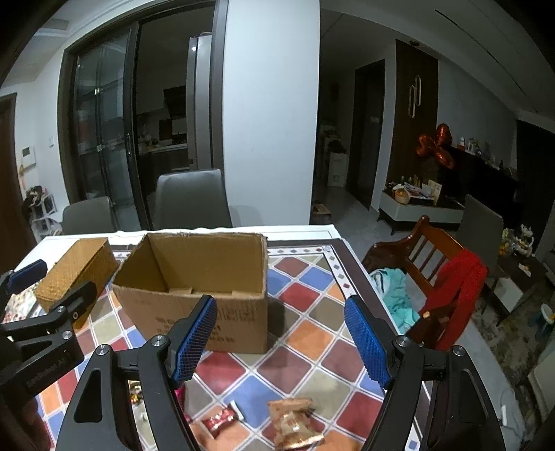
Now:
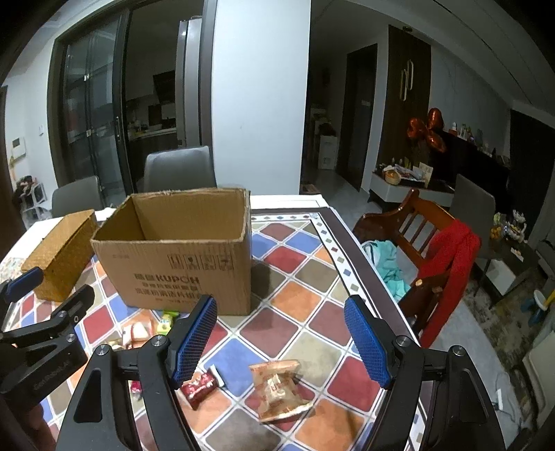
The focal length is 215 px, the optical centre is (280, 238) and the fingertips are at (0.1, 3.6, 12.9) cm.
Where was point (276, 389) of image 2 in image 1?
[291, 423]
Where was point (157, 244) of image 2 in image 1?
[180, 297]
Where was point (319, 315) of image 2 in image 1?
[331, 353]
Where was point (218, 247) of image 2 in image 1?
[240, 303]
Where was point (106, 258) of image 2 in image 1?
[127, 301]
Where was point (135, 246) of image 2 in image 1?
[158, 296]
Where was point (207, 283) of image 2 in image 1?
[228, 329]
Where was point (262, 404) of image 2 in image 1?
[278, 435]
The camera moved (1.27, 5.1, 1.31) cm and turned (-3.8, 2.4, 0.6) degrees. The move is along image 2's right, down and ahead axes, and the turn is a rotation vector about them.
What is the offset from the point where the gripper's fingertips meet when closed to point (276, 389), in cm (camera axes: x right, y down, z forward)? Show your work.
Match in image 1: (291, 423)
Lens distortion: too large to triangulate
Estimated depth ~ 19.7 cm
Right of the camera ~ -0.5 cm
Down from the camera ~ 16.8 cm
From the fingertips = (right, down, depth) - fingertips = (-0.5, 16.8, 19.7) - (0.1, 3.6, 12.9) = (-0.6, 13.2, 6.8) cm
Between the fingers? no
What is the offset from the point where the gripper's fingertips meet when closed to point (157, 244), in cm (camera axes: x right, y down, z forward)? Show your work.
Match in image 1: (180, 297)
Lens distortion: too large to triangulate
Estimated depth ~ 22.2 cm
Right of the camera ~ -14.4 cm
Down from the camera ~ 0.7 cm
From the fingertips = (right, down, depth) - fingertips = (-14.4, 0.7, 22.2) - (0.1, 3.6, 12.9) = (-14.5, -2.9, 9.3) cm
Between the fingers? no
